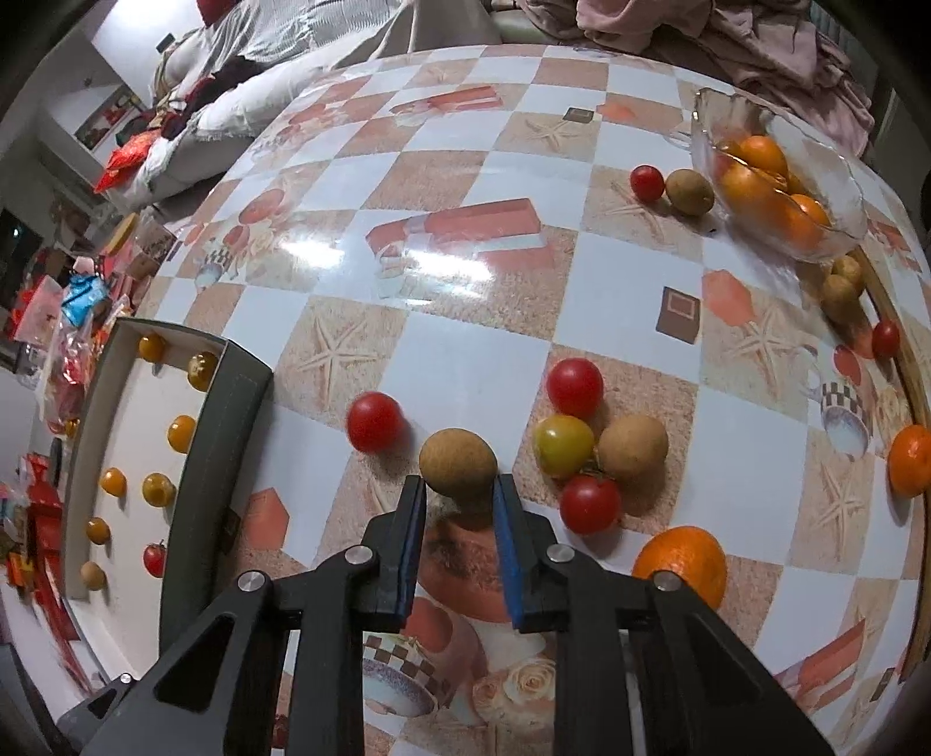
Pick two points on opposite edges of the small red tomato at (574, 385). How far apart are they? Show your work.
Real size ≈ 2.1 cm
Endpoints: (546, 379), (603, 393)
Size in the image = sqrt((603 - 546)^2 + (393 - 379)^2) = 59 px
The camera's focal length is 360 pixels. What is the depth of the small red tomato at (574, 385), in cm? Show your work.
Distance from the camera = focal length * real size / size in the image = 360 * 2.1 / 59 = 12.8 cm
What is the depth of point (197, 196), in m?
1.41
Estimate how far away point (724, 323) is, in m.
0.13
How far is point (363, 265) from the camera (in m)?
0.18
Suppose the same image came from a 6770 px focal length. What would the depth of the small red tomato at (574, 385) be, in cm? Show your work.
Distance from the camera = focal length * real size / size in the image = 6770 * 2.1 / 59 = 241.0 cm
